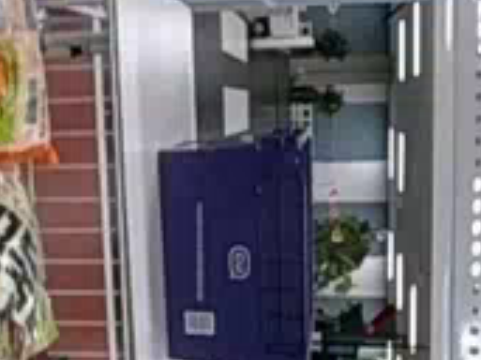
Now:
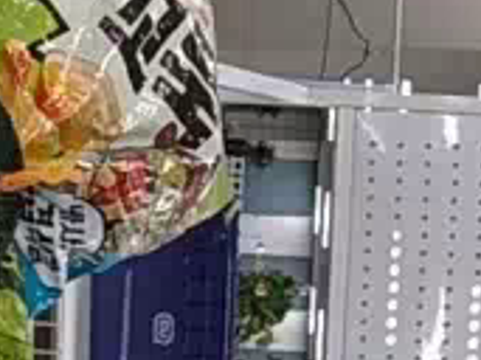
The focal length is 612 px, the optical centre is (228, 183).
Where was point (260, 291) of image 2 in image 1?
[336, 237]
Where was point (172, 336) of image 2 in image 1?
[249, 269]
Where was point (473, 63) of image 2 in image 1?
out of view
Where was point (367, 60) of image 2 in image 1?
out of view
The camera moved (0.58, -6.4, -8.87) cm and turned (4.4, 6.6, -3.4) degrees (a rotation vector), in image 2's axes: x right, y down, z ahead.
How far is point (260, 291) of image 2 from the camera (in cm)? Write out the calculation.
Match in image 1: (336, 237)
Lens distortion: small
Without the rotation = (336, 237) rotated by (-4.4, -6.6, 3.4) degrees = (260, 288)
Parallax in y = 288 - 291 = -3 px, too small to triangulate
Estimated depth: about 919.5 cm
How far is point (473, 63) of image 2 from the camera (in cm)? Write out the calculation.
Match in image 1: out of view, so can't triangulate
Estimated depth: about 228.5 cm
